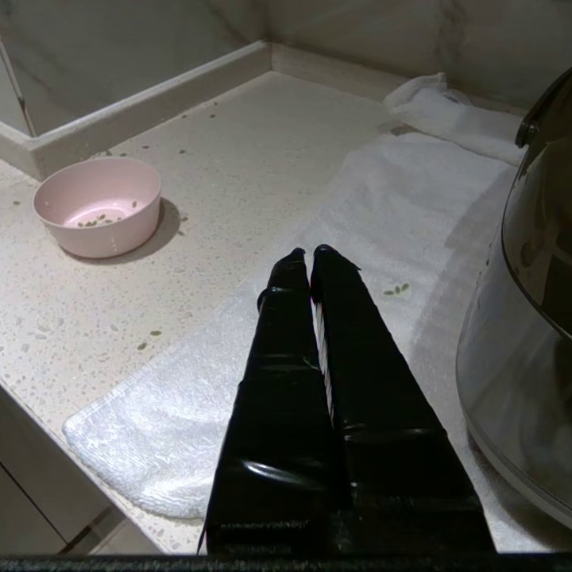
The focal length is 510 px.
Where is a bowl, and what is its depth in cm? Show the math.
Pixel: (98, 197)
Endpoints: (34, 207), (159, 207)
Size in pixels = 159 - 34 = 125 px
Real size ~ 12.0 cm
Distance = focal length * real size / size in pixels = 510 * 12.0 / 125 = 49.0 cm
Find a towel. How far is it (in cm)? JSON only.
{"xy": [408, 217], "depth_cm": 50.2}
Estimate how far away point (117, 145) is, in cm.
63.3
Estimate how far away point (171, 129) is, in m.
0.662
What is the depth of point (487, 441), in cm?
26.0
